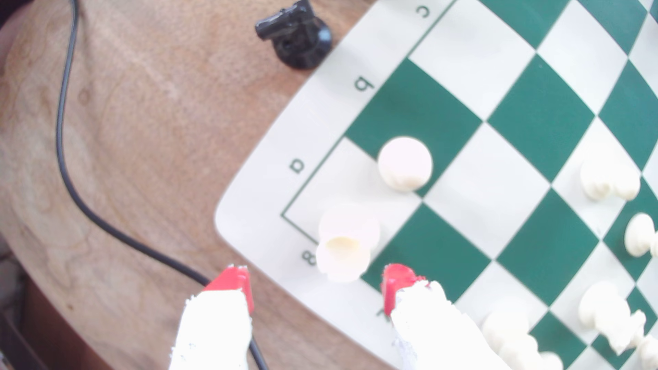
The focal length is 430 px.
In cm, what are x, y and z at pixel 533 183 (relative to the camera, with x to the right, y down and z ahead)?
(6.9, -0.4, 14.2)

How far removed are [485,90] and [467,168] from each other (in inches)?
1.13

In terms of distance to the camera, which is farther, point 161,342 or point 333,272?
point 161,342

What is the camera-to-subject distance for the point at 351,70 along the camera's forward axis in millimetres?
141

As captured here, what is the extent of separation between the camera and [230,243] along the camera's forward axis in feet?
0.502

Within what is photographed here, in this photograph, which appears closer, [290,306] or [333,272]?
[333,272]

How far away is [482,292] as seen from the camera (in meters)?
0.150

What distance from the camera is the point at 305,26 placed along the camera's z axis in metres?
0.117

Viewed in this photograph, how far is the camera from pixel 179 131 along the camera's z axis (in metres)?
0.149

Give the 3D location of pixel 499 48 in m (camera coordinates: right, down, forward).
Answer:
(0.055, -0.053, 0.136)

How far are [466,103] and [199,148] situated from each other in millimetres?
98

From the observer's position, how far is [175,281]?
6.27 inches

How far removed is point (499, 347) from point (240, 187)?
11.0 cm

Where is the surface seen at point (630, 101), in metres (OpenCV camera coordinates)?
(0.119, -0.039, 0.133)

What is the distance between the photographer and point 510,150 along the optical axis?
0.141 m

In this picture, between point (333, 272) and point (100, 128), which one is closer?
point (333, 272)

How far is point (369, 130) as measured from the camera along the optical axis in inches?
5.66

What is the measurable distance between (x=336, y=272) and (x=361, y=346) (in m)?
0.053

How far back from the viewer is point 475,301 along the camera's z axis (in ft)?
0.494

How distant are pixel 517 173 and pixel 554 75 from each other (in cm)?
4.1

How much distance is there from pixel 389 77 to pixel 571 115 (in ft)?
0.235
